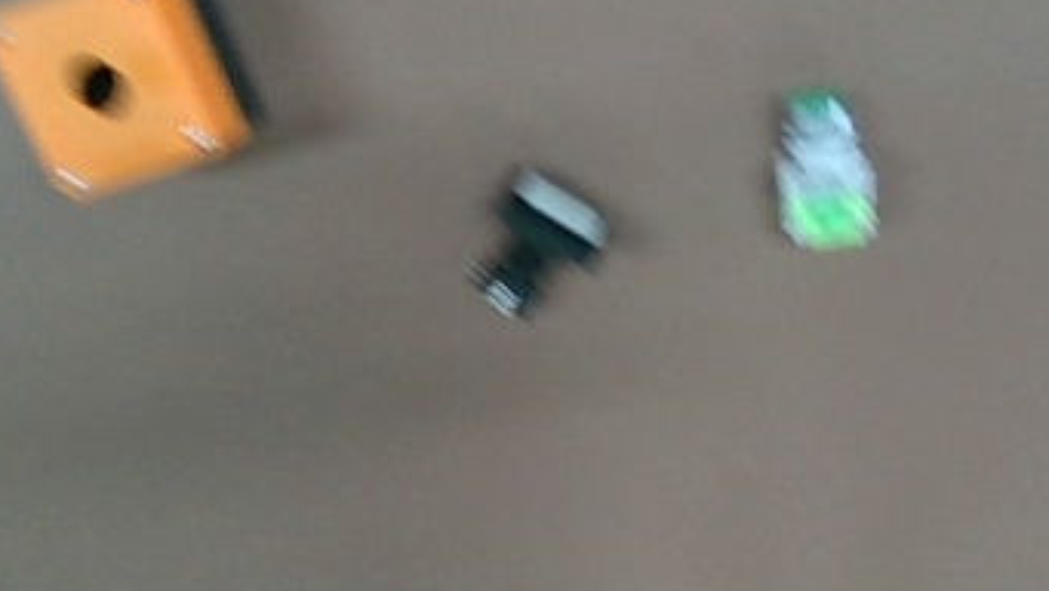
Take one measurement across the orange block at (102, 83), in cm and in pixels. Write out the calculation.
True span: about 8.2 cm
Edge pixels: (20, 119), (212, 35)
Span in pixels = sqrt((212 - 20)^2 + (119 - 35)^2) = 210 px
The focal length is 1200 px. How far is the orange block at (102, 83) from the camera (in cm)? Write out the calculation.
Depth = focal length * true span / span in pixels = 1200 * 8.2 / 210 = 46.9 cm
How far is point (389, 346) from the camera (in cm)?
58.3
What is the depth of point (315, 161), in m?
0.550
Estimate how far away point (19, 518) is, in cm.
61.7
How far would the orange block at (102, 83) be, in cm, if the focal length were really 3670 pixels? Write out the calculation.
Depth = focal length * true span / span in pixels = 3670 * 8.2 / 210 = 143.3 cm
